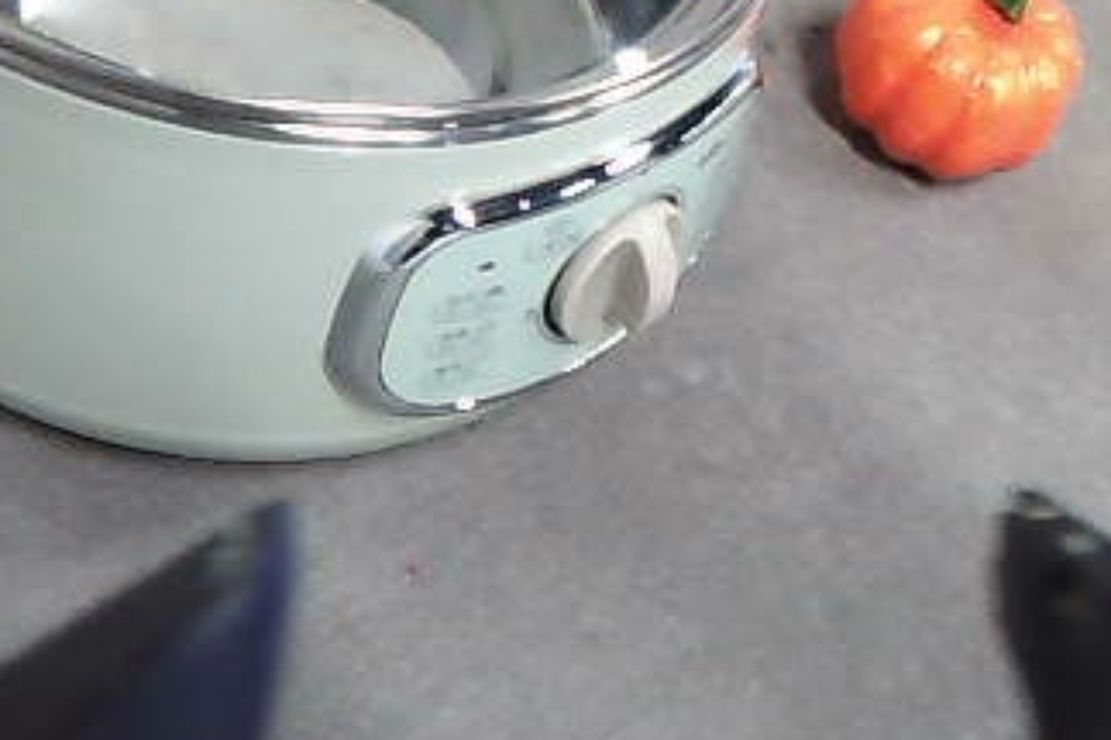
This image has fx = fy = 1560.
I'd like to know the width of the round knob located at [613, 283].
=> 3.3 centimetres
